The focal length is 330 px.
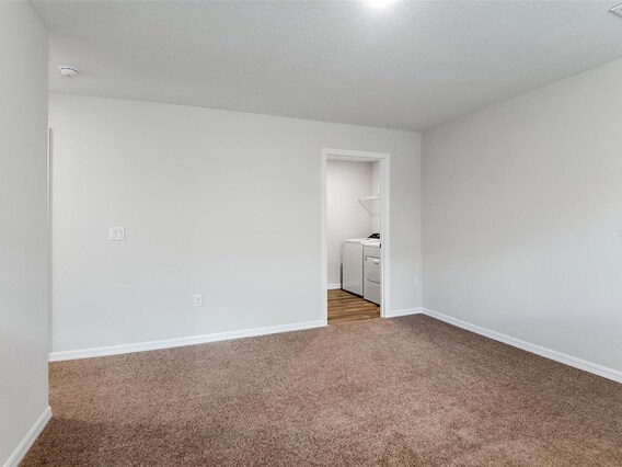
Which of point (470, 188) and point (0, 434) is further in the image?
point (470, 188)

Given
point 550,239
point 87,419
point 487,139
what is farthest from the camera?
point 487,139

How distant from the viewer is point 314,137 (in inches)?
154

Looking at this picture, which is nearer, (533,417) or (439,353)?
(533,417)

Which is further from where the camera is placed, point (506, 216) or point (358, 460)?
point (506, 216)

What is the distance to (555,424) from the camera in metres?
2.01

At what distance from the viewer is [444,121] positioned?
4.00 m

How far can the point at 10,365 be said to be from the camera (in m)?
1.60

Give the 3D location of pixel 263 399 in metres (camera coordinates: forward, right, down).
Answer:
(2.30, -0.33, 1.15)

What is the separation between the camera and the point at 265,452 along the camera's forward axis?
177 centimetres

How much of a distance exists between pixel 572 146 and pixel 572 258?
928mm

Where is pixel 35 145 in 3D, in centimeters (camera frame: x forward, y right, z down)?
(187, -156, -50)

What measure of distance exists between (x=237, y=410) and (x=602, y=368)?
2782mm

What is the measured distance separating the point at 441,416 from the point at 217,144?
3077 millimetres

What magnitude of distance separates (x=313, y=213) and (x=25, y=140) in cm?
266

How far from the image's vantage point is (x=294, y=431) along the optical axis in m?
1.95

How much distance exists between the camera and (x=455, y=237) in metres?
3.99

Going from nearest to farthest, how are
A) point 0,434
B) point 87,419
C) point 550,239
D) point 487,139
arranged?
point 0,434, point 87,419, point 550,239, point 487,139

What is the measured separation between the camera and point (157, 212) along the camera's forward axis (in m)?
3.27

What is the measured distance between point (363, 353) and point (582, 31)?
9.40 feet

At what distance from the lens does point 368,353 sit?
3.13 metres

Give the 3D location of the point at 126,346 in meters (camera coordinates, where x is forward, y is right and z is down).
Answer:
(3.15, -1.76, 1.08)

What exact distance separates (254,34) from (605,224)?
9.58 feet
